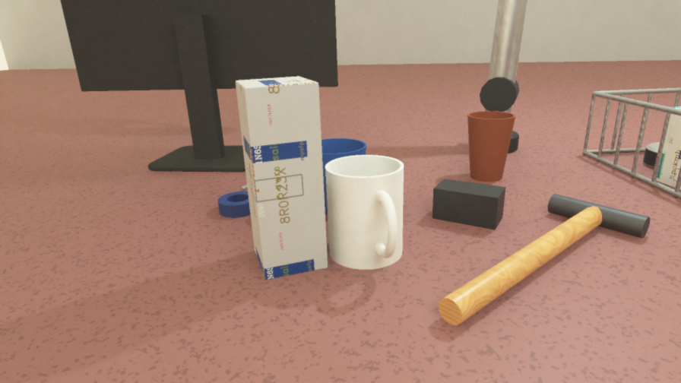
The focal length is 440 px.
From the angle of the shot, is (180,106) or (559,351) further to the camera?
(180,106)

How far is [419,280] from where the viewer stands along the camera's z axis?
44.5 centimetres

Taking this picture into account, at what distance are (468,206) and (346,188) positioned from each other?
7.73 inches

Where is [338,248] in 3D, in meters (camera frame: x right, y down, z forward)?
(-0.002, 0.062, 0.475)

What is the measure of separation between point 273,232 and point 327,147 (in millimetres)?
240

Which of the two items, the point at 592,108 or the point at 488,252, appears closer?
the point at 488,252

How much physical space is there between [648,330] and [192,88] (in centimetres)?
78.1

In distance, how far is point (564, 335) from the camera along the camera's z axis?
35.9 centimetres

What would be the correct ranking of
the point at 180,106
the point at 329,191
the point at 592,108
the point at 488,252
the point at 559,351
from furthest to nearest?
the point at 180,106
the point at 592,108
the point at 488,252
the point at 329,191
the point at 559,351

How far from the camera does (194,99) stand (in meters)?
0.840

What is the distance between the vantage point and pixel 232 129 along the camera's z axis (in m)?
1.201

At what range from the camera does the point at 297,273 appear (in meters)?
0.464

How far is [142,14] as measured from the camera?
824 mm

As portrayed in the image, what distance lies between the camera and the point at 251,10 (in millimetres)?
794

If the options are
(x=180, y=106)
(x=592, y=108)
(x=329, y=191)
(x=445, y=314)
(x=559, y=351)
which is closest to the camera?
(x=559, y=351)

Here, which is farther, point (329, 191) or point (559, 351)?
point (329, 191)

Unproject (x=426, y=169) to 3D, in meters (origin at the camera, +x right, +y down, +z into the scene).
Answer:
(0.157, -0.041, 0.800)

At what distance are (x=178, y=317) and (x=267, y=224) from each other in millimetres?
118

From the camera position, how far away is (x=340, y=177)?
1.452 ft

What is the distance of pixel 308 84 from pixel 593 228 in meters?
0.385

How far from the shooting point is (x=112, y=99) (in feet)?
6.294

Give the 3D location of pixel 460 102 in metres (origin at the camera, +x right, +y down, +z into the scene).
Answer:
(0.412, -0.305, 1.499)

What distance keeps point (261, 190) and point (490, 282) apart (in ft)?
0.754
